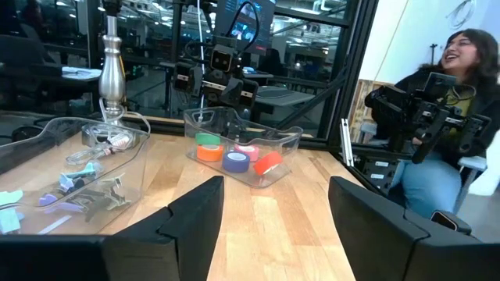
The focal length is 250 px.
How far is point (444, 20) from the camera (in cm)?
295.2
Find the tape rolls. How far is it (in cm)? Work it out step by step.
Pixel: (234, 155)
Edges: (223, 159), (249, 164)
Size in the image = √((249 - 223)² + (164 - 159)²) = 26 px
Actual size ≈ 6.0 cm
Distance from the camera = focal length × actual size / size in the image = 250 × 6.0 / 26 = 57.7 cm
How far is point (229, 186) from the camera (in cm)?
50.2
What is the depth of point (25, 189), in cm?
39.4
